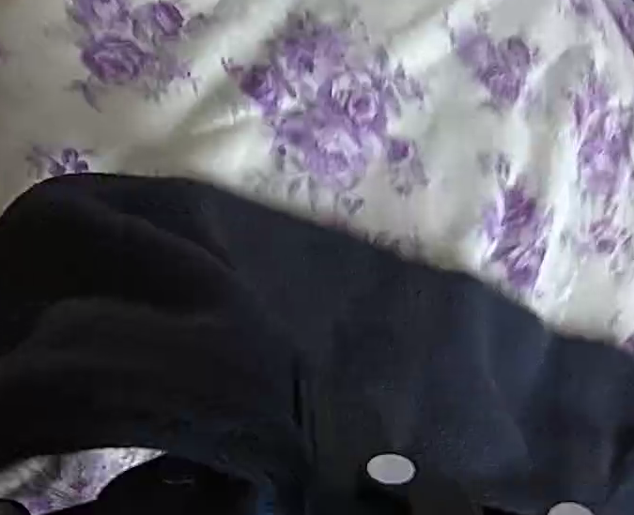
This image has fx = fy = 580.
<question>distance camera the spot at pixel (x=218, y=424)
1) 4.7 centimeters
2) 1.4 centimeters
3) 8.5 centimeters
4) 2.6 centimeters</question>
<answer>3)</answer>
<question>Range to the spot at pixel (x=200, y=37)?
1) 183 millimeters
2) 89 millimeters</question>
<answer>1)</answer>
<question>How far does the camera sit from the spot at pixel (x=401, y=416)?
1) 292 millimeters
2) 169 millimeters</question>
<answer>2)</answer>
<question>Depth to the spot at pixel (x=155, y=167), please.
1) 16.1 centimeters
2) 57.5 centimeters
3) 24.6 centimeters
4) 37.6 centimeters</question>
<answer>1)</answer>
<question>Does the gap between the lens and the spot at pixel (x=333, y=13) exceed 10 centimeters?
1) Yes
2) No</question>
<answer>1)</answer>
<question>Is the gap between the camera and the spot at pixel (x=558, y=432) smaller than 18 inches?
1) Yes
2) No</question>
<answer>1)</answer>
